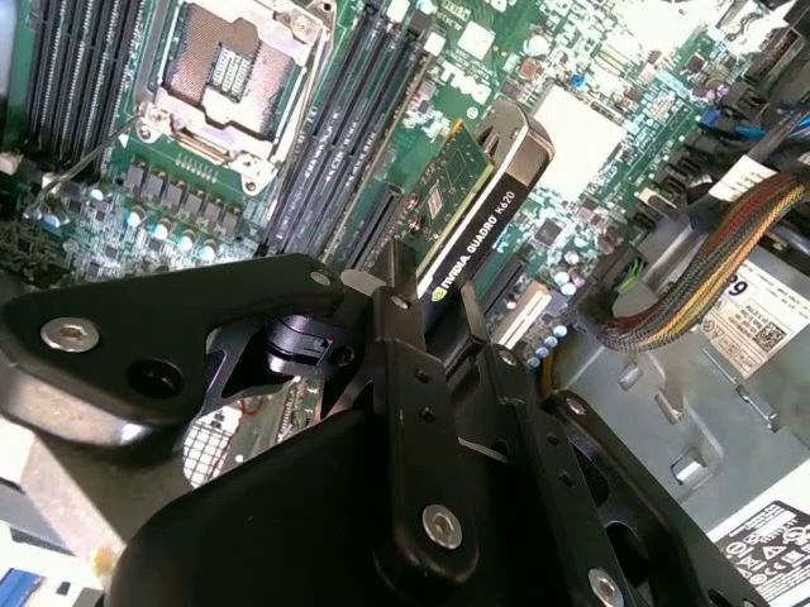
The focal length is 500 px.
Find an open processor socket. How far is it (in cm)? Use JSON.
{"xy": [233, 63], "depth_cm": 23.2}
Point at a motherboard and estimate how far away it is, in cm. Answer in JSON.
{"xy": [595, 138], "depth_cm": 24.8}
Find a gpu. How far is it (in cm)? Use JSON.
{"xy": [487, 204], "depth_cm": 12.8}
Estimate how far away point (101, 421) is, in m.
0.060
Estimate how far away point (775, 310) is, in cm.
20.2
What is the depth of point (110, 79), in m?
0.234
